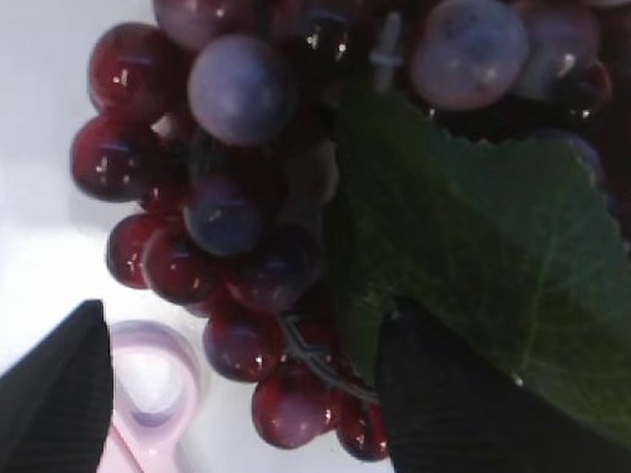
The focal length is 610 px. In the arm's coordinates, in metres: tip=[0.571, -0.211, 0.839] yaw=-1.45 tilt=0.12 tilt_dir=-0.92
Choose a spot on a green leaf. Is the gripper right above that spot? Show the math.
Green leaf: pixel (483, 273)
Where the gripper would land: (235, 284)
Gap right in the image ~ 0.041 m
Gap up in the image ~ 0.014 m
Image right, in the arm's axes = (cos(yaw), sin(yaw)) = (cos(-1.45), sin(-1.45)) = (0.121, -0.993)
Image up, in the arm's axes = (-sin(yaw), cos(yaw)) = (0.993, 0.121)
Move = gap right * image right + gap up * image up = 0.041 * (0.121, -0.993) + 0.014 * (0.993, 0.121) = (0.019, -0.039) m
Target = tip + move = (0.571, -0.211) + (0.019, -0.039) = (0.590, -0.250) m
Length of the move = sqrt(0.019**2 + (-0.039)**2) = 0.043 m
Lined up (within 0.02 m)? 0.043 >= 0.02, so no
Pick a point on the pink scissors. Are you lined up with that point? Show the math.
Pink scissors: pixel (146, 409)
Where the gripper would land: (235, 284)
Gap right in the image ~ -0.023 m
Gap up in the image ~ -0.054 m
Image right, in the arm's axes = (cos(yaw), sin(yaw)) = (cos(-1.45), sin(-1.45)) = (0.121, -0.993)
Image up, in the arm's axes = (-sin(yaw), cos(yaw)) = (0.993, 0.121)
Move = gap right * image right + gap up * image up = -0.023 * (0.121, -0.993) + (-0.054) * (0.993, 0.121) = (-0.056, 0.016) m
Target = tip + move = (0.571, -0.211) + (-0.056, 0.016) = (0.515, -0.195) m
Length of the move = sqrt((-0.056)**2 + 0.016**2) = 0.058 m
Lined up (within 0.02 m)? 0.058 >= 0.02, so no
